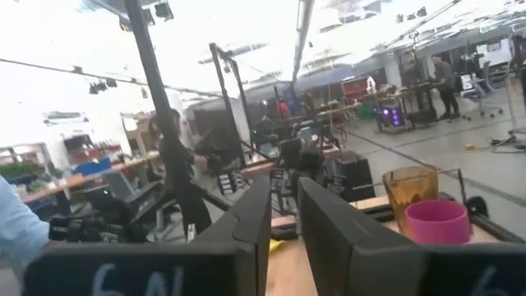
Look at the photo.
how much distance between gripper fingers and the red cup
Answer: 14.8 inches
